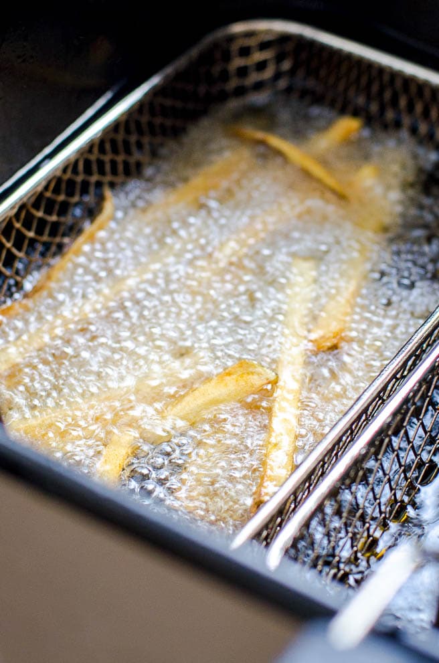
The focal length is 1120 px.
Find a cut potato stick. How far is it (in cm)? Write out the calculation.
Pixel: (288, 382)
Opposite edges: (256, 508), (306, 259)
Apparent span = sqrt((306 - 256)^2 + (508 - 259)^2) = 254 px
Real span ≈ 8.0 cm
Depth = focal length * real span / apparent span = 1120 * 8.0 / 254 = 35.3 cm
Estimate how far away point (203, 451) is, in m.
0.346
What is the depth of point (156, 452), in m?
0.347
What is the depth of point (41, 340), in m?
0.367
